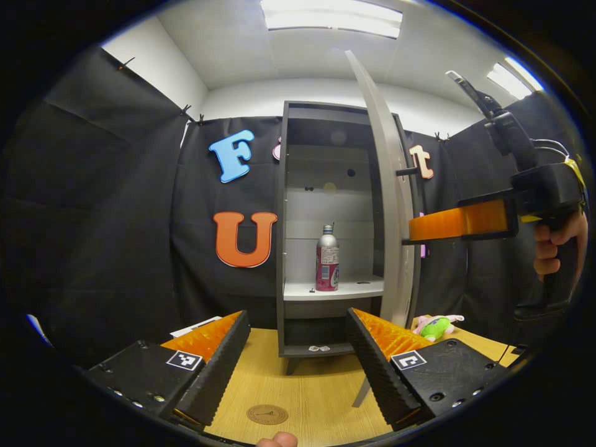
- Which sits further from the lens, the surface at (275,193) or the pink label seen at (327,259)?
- The surface at (275,193)
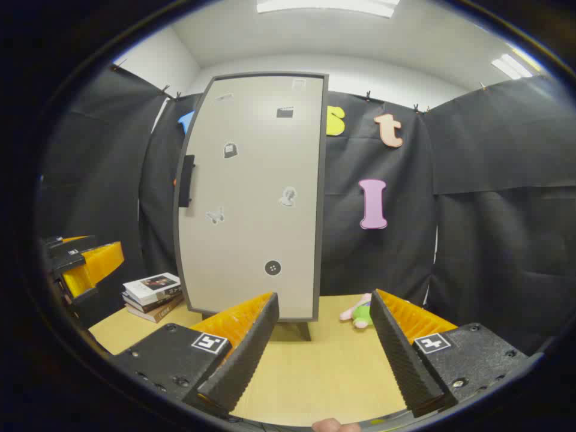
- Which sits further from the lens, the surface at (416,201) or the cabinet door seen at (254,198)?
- The surface at (416,201)
